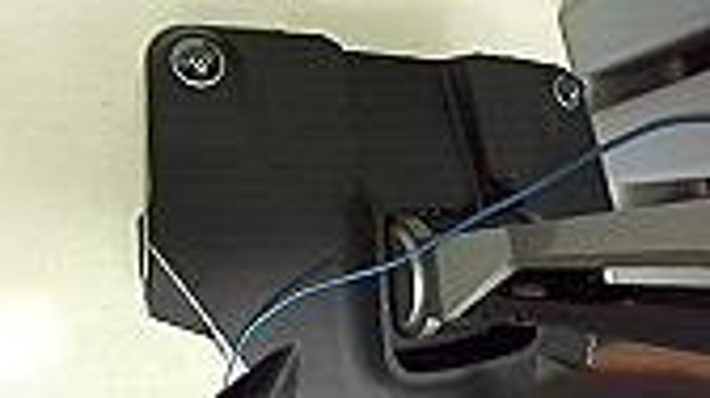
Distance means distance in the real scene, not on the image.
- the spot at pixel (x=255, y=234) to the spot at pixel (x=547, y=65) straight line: 51.4 cm.
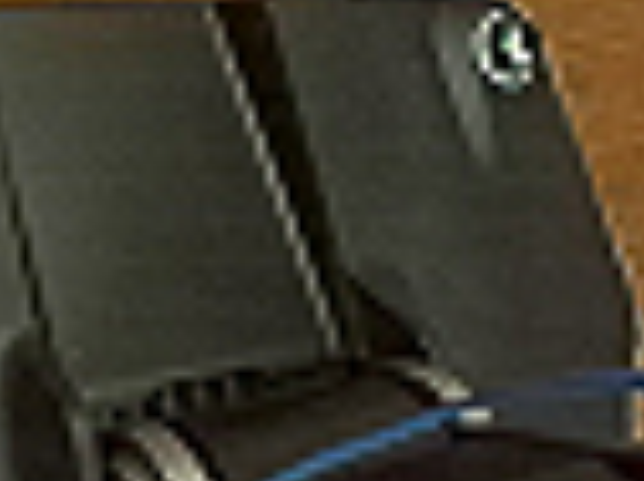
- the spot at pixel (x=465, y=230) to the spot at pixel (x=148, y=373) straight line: 23.1 cm.
